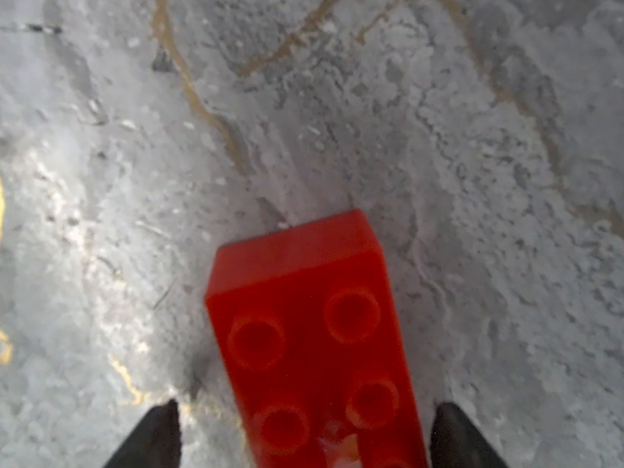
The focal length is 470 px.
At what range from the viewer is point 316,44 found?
3.33 inches

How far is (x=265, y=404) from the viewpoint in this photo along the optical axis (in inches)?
3.36

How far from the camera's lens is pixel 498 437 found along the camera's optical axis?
0.391 ft

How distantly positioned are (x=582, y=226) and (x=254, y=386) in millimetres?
74

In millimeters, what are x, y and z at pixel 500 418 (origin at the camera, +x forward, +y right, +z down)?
(117, 44, 39)

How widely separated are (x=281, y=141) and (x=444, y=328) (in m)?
0.053

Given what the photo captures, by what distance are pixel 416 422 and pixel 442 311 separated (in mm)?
24

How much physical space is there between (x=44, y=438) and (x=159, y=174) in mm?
61

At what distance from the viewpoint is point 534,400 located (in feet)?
0.382

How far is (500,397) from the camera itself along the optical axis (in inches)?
4.54

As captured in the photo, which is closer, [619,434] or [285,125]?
[285,125]

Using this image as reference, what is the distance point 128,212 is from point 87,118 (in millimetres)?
18

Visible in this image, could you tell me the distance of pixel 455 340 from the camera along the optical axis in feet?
0.358

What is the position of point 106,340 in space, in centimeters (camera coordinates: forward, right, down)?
(10.1, -4.2, 2.0)

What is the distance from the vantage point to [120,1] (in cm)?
7.9

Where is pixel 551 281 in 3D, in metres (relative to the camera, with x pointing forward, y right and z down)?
(0.106, 0.052, 0.009)

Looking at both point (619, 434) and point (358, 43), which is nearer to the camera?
point (358, 43)

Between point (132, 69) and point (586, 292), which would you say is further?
point (586, 292)

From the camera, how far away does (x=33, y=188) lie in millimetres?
89

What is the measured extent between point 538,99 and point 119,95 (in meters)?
0.081

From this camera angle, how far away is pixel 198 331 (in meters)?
0.103
